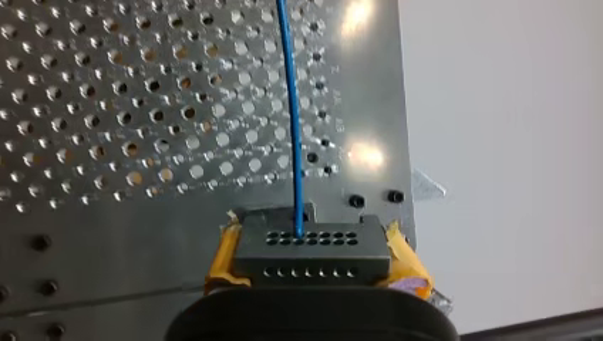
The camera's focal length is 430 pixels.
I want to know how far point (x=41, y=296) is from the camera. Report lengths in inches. 11.0 in
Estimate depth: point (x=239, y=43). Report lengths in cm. 28.7 cm
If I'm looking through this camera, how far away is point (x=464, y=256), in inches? 14.3 in
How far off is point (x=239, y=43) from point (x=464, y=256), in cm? 24.9 cm
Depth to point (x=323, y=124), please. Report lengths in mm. 299 mm
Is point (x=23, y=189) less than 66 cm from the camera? yes
